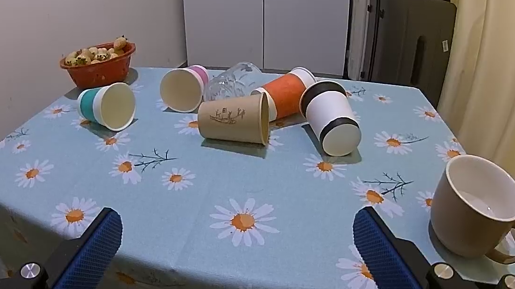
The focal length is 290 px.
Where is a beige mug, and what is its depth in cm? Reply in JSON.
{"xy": [478, 200], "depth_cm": 23.6}
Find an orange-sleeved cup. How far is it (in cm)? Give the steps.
Position in the image: (284, 92)
Edge pixels: (279, 77), (297, 111)
Size in the image = sqrt((297 - 279)^2 + (111 - 77)^2) = 38 px
Actual size ≈ 6.1 cm
Distance = focal length * actual size / size in the image = 290 * 6.1 / 38 = 46.6 cm
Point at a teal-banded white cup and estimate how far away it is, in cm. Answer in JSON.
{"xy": [109, 107], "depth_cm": 41.3}
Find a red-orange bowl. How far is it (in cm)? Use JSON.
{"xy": [112, 71], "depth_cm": 57.8}
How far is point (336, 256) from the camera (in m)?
0.234
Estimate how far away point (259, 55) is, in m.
1.774
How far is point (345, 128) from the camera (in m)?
0.337
